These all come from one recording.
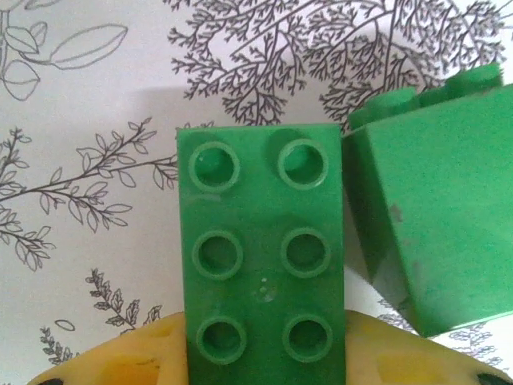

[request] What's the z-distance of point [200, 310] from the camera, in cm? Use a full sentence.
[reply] By my estimate, point [200, 310] is 7.2 cm from the camera.
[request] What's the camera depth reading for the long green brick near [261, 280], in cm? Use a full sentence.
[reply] The picture puts the long green brick near [261, 280] at a depth of 7.1 cm.
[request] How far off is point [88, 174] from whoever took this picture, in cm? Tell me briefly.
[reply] The range from the camera to point [88, 174] is 9.8 cm.
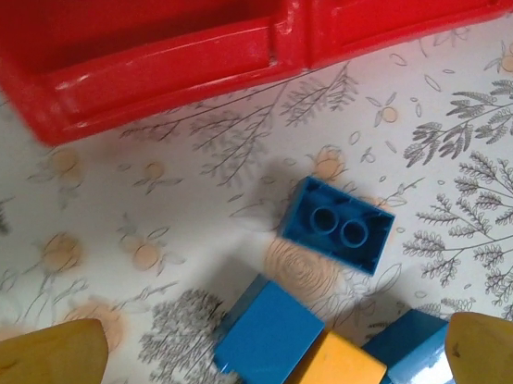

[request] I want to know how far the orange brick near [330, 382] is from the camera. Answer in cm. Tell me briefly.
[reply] The orange brick near [330, 382] sits 15.0 cm from the camera.
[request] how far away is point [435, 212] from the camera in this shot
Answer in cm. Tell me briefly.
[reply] The distance from the camera to point [435, 212] is 20.0 cm.
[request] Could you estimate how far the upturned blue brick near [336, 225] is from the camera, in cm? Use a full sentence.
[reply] The camera sees the upturned blue brick near [336, 225] at a depth of 16.8 cm.
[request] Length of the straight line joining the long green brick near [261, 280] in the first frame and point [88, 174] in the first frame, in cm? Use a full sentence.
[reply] Between the long green brick near [261, 280] in the first frame and point [88, 174] in the first frame, the distance is 5.5 cm.
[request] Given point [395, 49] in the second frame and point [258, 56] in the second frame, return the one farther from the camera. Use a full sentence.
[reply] Seen from the camera, of point [395, 49] in the second frame and point [258, 56] in the second frame the further one is point [395, 49] in the second frame.
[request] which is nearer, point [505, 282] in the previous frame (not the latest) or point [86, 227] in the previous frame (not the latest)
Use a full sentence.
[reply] From the camera's viewpoint, the closer of point [505, 282] in the previous frame (not the latest) and point [86, 227] in the previous frame (not the latest) is point [505, 282] in the previous frame (not the latest).
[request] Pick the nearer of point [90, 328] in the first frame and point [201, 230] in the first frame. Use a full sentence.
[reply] Comparing how far point [90, 328] in the first frame and point [201, 230] in the first frame are from the camera, the nearer is point [201, 230] in the first frame.
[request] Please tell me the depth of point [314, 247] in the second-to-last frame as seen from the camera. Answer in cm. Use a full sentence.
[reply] The depth at point [314, 247] in the second-to-last frame is 7.0 cm.
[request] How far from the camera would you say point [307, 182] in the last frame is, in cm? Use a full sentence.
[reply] Point [307, 182] in the last frame is at a depth of 17.1 cm.
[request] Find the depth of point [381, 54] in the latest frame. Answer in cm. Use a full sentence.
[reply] Along the camera's viewing axis, point [381, 54] in the latest frame is 20.7 cm out.
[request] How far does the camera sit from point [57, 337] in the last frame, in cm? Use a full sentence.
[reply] The distance from the camera to point [57, 337] in the last frame is 8.1 cm.
